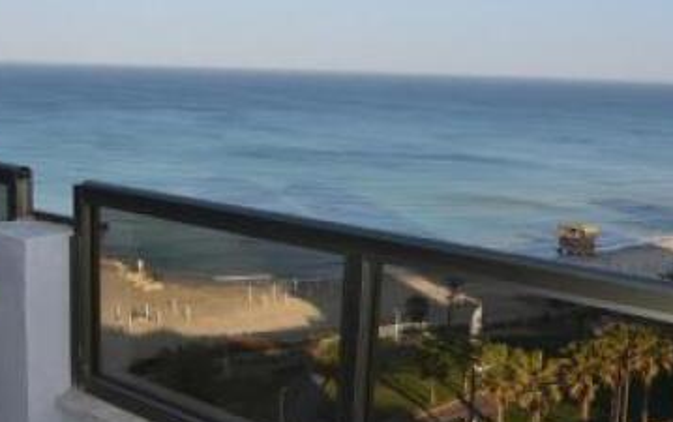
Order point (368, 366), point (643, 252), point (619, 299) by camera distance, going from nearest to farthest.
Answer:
point (619, 299) → point (368, 366) → point (643, 252)

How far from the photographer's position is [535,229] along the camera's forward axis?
41850 mm

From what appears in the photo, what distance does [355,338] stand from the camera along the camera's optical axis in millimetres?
1967

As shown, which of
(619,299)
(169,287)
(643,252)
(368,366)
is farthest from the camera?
(643,252)

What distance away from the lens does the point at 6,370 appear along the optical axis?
2727 millimetres

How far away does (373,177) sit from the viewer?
54978mm

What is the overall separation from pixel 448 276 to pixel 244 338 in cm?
81

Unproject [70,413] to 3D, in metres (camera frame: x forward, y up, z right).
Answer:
(2.70, -0.69, -0.91)

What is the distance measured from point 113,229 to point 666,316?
5.58 feet

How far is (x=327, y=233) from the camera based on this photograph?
6.49 feet

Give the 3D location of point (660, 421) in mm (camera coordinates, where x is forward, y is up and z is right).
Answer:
(1721, -443, 683)

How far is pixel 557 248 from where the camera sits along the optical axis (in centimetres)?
3955

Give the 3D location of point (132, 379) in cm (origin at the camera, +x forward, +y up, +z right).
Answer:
(266, -57, -69)

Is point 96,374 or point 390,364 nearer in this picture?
point 390,364

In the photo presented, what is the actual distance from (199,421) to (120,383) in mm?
402

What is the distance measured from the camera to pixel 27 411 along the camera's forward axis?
8.83 ft

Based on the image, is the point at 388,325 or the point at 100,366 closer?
the point at 388,325

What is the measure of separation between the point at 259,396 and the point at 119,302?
2.03 feet

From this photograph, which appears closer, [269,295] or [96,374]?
[269,295]

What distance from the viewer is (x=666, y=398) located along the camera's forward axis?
1640mm

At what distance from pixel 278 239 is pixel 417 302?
44 centimetres

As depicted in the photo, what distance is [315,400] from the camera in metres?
2.10

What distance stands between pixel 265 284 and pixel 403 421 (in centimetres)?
54
